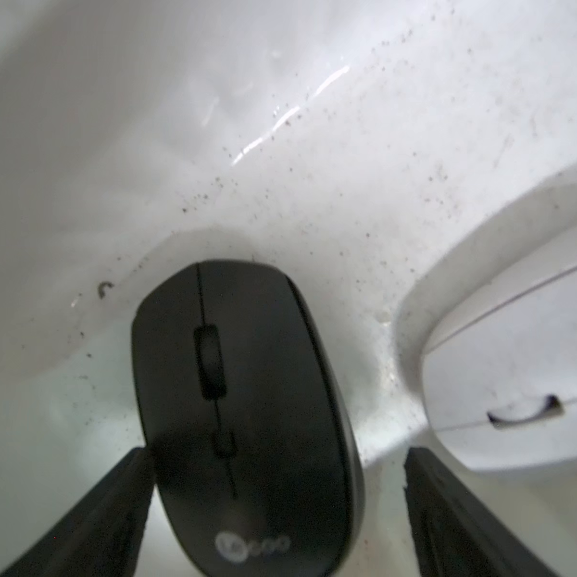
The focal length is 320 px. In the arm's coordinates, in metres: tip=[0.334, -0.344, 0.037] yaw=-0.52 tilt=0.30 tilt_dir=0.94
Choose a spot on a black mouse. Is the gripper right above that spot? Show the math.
Black mouse: at (241, 414)
Where the gripper would land: (284, 463)
Gap right in the image ≈ -0.012 m
Gap up in the image ≈ 0.019 m
Image right, in the arm's axes = (cos(yaw), sin(yaw)) = (cos(-0.52), sin(-0.52)) = (0.868, -0.497)
Image up, in the arm's axes = (-sin(yaw), cos(yaw)) = (0.497, 0.868)
Move = gap right × image right + gap up × image up = -0.012 × (0.868, -0.497) + 0.019 × (0.497, 0.868) = (-0.001, 0.022) m
Goal = tip + move = (0.334, -0.344) + (-0.001, 0.022) = (0.333, -0.322) m
Length of the move = √((-0.001)² + 0.022²) = 0.022 m
Lined up (within 0.02 m)? 0.022 ≥ 0.02, so no
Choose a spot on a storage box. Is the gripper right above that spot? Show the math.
Storage box: at (286, 125)
Where the gripper would land: (284, 463)
Gap right in the image ≈ 0.001 m
Gap up in the image ≈ 0.091 m
Image right, in the arm's axes = (cos(yaw), sin(yaw)) = (cos(-0.52), sin(-0.52)) = (0.868, -0.497)
Image up, in the arm's axes = (-sin(yaw), cos(yaw)) = (0.497, 0.868)
Move = gap right × image right + gap up × image up = 0.001 × (0.868, -0.497) + 0.091 × (0.497, 0.868) = (0.046, 0.078) m
Goal = tip + move = (0.334, -0.344) + (0.046, 0.078) = (0.380, -0.266) m
Length of the move = √(0.046² + 0.078²) = 0.091 m
Lined up (within 0.02 m)? 0.091 ≥ 0.02, so no
